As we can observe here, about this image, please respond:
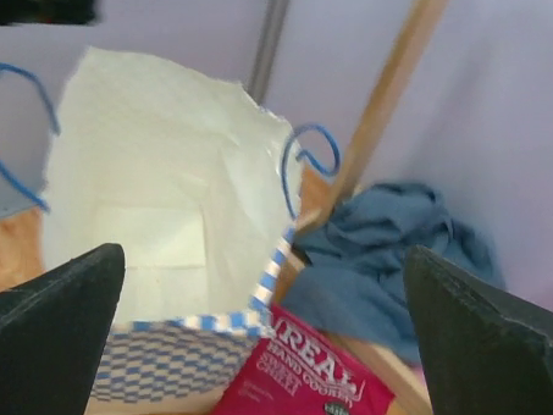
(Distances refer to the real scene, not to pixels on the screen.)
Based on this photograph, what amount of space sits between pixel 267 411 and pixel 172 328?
23.7 centimetres

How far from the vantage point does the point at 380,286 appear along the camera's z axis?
669 millimetres

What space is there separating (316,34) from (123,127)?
15.42 inches

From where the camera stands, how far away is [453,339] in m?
0.108

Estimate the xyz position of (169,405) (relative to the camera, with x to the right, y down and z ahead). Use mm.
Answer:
(-109, 202, 487)

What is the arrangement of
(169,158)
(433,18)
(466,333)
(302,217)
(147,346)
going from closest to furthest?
1. (466,333)
2. (147,346)
3. (433,18)
4. (169,158)
5. (302,217)

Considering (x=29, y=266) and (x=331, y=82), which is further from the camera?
(x=331, y=82)

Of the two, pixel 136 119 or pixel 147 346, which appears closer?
pixel 147 346

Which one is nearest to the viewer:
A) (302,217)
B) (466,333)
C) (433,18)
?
(466,333)

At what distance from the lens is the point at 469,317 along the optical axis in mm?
99

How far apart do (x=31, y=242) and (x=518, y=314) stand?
2.244 ft

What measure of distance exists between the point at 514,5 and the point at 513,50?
5.4 cm

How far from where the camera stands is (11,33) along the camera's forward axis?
0.568m

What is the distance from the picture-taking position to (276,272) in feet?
1.239

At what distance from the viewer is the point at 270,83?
3.029 feet

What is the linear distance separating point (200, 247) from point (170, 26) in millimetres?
340

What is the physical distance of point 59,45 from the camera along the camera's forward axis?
61.9 cm

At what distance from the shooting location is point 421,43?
1.767 feet

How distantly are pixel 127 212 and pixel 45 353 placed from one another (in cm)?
58.9

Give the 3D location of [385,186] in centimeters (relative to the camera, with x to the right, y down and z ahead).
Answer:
(17.2, -3.4, 74.9)

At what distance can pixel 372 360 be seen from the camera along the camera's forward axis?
2.023ft

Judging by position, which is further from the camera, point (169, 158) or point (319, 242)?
point (319, 242)

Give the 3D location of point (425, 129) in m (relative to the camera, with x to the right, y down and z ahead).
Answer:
(0.228, -0.118, 0.719)
